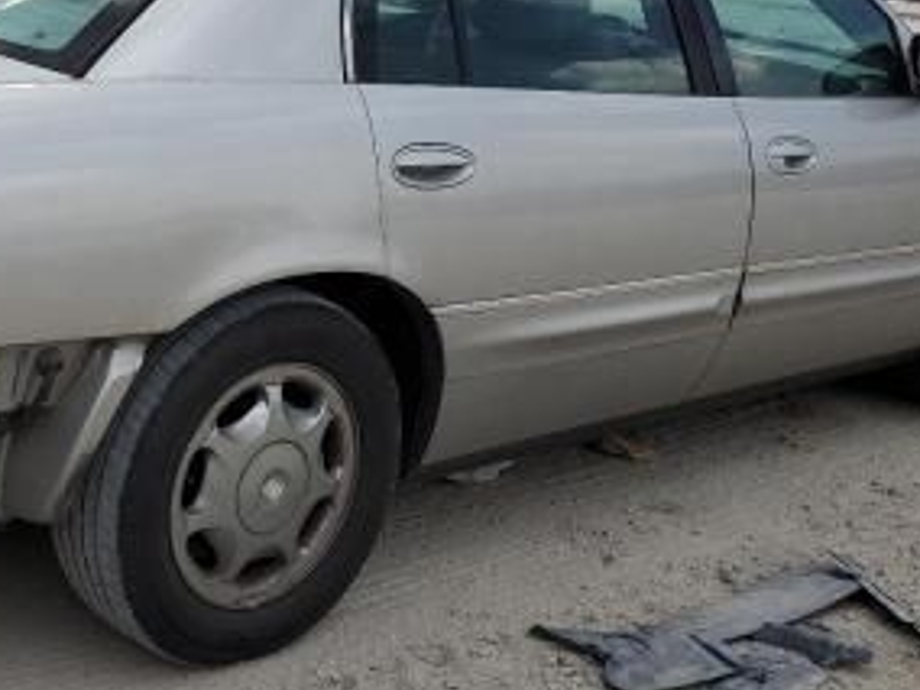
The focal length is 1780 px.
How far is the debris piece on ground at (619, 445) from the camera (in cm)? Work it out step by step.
Edge pixels: (587, 443), (649, 455)
Actual span ≈ 17.4 cm
Span in pixels = √((649 − 587)² + (455 − 443)²) = 63 px
Depth = focal length × actual span ÷ span in pixels = 1780 × 17.4 ÷ 63 = 491.6 cm
